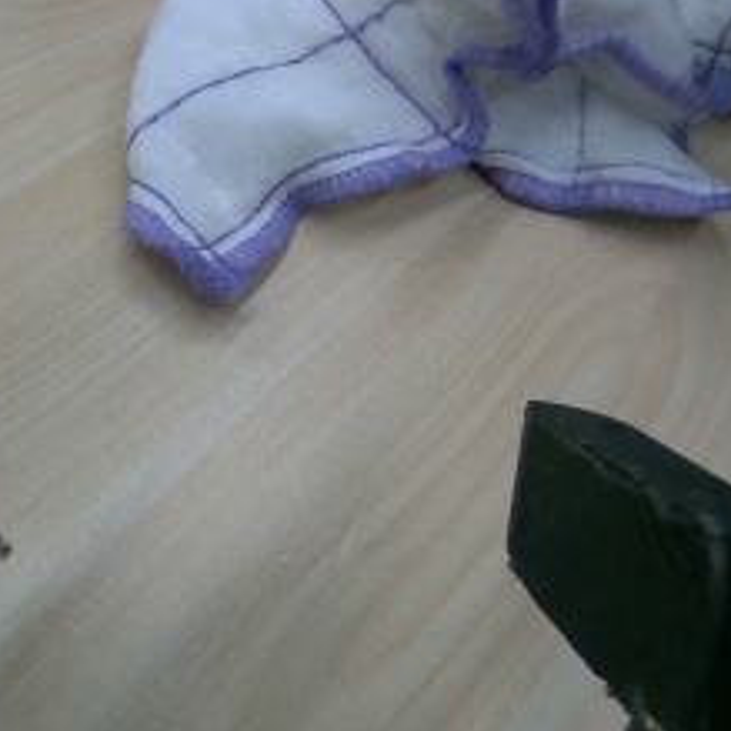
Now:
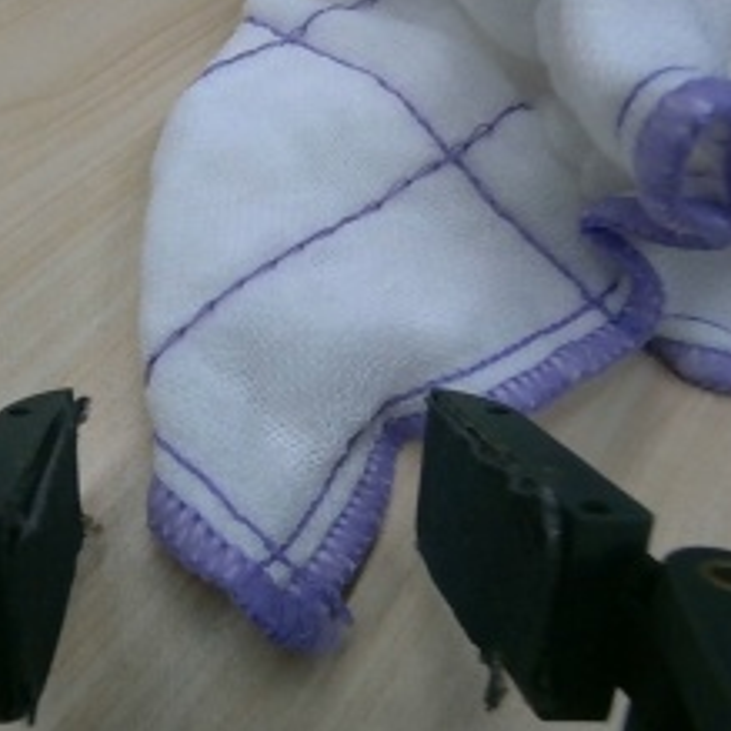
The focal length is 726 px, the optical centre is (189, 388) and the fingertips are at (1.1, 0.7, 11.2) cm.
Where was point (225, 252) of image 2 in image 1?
[189, 73]
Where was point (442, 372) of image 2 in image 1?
[326, 152]
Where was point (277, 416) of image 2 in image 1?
[214, 178]
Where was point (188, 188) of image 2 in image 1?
[169, 40]
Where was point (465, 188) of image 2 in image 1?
[359, 55]
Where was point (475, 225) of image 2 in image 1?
[363, 77]
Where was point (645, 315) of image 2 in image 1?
[475, 138]
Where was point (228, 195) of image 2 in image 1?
[196, 44]
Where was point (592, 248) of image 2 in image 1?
[446, 92]
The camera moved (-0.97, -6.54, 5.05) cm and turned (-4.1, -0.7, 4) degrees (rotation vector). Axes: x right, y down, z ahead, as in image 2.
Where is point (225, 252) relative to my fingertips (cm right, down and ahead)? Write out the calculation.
In image 1: (189, 73)
Lens distortion: small
Corrected for the turn = (189, 73) rotated by (4.1, 0.7, -4) degrees = (173, 10)
Shift in y = 10 - 252 = -242 px
Pixels from centre = 10 - 388 = -378 px
Depth = (focal length × move down - pixels from centre × move ahead) / shift = (726 × (-6.54) - (-378) × 5.05) / (-242) = (-4748.04 - (-1908.9)) / (-242) = -2839.14 / (-242) = 11.7 cm
Right of the camera = (x - centre x) × depth / focal length = (225 - 189) × 11.7 / 726 = 0.6 cm
Down from the camera = (y - centre y) × depth / focal length = (252 - 388) × 11.7 / 726 = -2.2 cm
From the fingertips = (right, down, depth) - fingertips = (0.6, -2.2, 11.7) - (1.1, 0.7, 11.2) = (-0.5, -2.9, 0.5) cm
Between the fingers? no
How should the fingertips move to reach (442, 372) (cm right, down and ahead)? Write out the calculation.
In image 1: (326, 152)
Lens distortion: small
Corrected for the turn = (326, 152) rotated by (4.1, 0.7, -4) degrees = (320, 83)
Shift in y = 83 - 372 = -289 px
Pixels from centre = 83 - 388 = -305 px
Depth = (focal length × move down - pixels from centre × move ahead) / shift = (726 × (-6.54) - (-305) × 5.05) / (-289) = (-4748.04 - (-1540.25)) / (-289) = -3207.79 / (-289) = 11.1 cm
Right of the camera = (x - centre x) × depth / focal length = (442 - 189) × 11.1 / 726 = 3.9 cm
Down from the camera = (y - centre y) × depth / focal length = (372 - 388) × 11.1 / 726 = -0.2 cm
From the fingertips = (right, down, depth) - fingertips = (3.9, -0.2, 11.1) - (1.1, 0.7, 11.2) = (2.8, -0.9, -0.1) cm
Between the fingers? maybe
